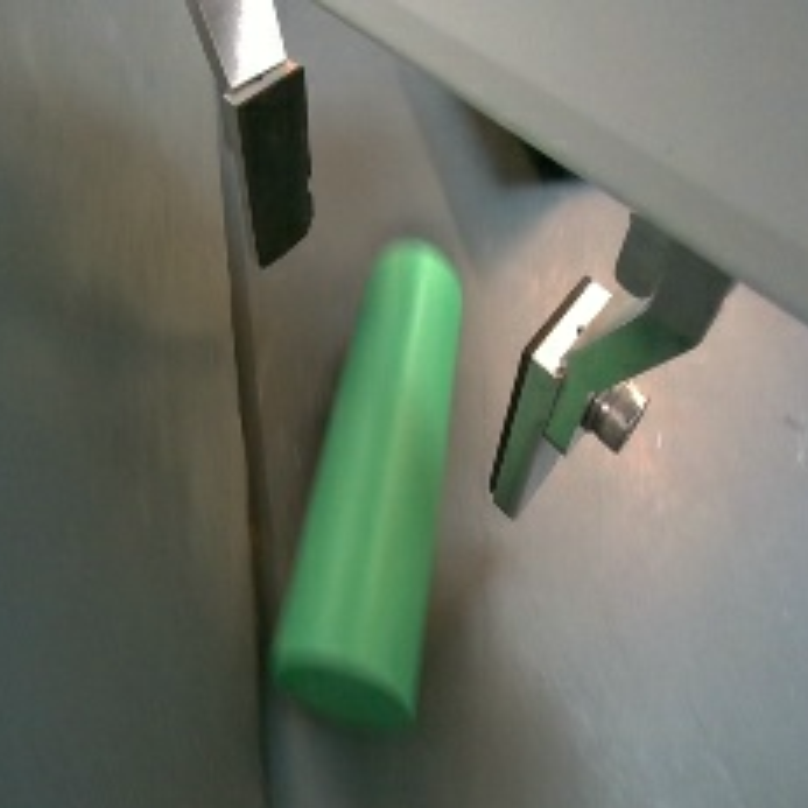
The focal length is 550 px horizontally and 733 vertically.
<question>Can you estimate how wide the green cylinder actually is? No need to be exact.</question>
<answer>3 cm</answer>
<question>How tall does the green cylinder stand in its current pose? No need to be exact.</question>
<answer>3 cm</answer>
